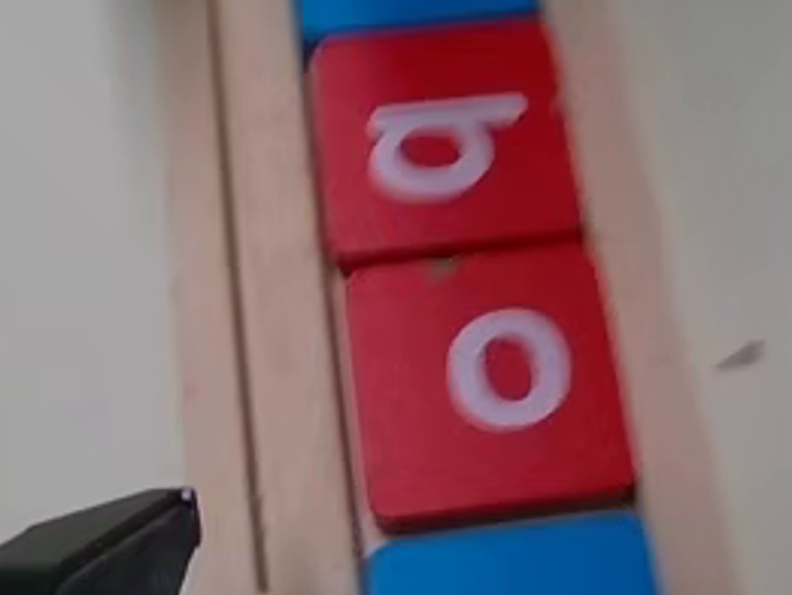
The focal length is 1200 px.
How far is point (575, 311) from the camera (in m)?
0.125
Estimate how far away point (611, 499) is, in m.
0.120
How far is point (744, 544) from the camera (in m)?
0.129
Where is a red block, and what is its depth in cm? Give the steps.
Pixel: (480, 353)
Endpoints: (471, 255), (504, 514)
Apparent size = sqrt((504 - 471)**2 + (514 - 255)**2) = 261 px
Actual size ~ 2.8 cm
Distance = focal length * actual size / apparent size = 1200 * 2.8 / 261 = 12.9 cm
